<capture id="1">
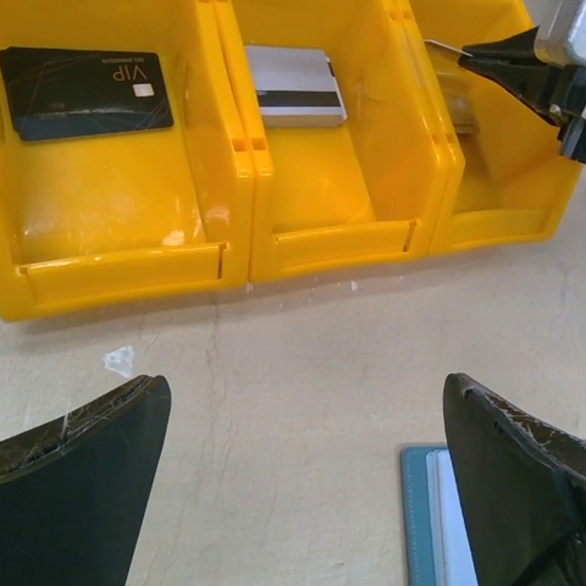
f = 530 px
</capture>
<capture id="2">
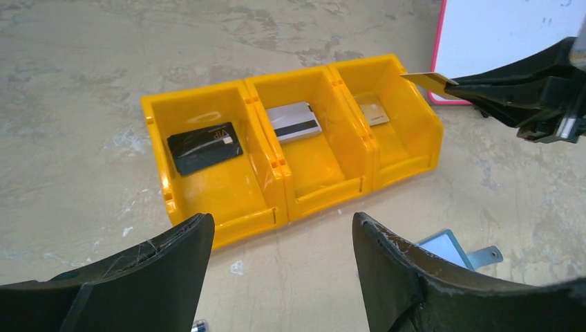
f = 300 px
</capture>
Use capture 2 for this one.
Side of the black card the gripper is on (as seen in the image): right
